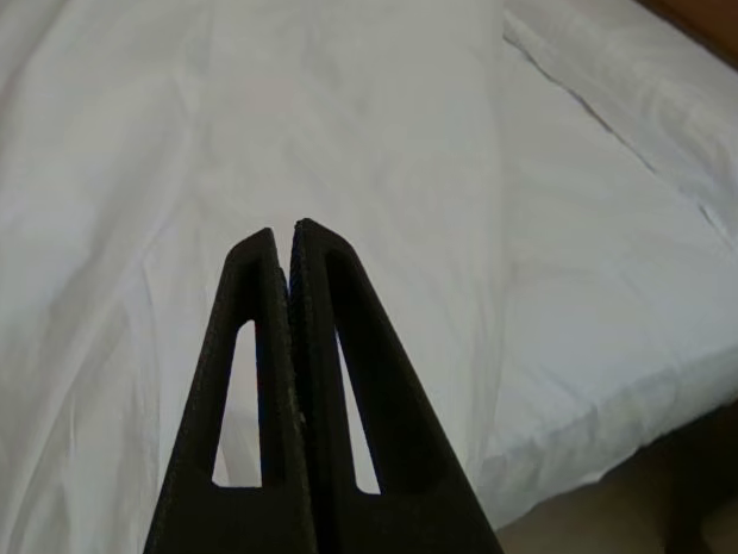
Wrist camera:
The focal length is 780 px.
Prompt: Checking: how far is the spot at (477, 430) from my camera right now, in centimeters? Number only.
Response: 67.4

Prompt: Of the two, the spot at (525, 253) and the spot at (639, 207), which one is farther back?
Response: spot at (639, 207)

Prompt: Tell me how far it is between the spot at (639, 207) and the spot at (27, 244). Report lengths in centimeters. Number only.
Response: 103.3

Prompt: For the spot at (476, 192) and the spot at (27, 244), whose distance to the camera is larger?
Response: spot at (476, 192)

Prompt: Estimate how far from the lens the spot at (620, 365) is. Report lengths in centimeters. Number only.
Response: 94.6

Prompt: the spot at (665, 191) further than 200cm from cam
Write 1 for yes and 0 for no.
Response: 0

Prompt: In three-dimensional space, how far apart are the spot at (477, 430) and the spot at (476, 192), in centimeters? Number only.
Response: 26.6

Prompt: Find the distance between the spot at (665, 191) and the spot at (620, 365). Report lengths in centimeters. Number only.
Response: 48.0

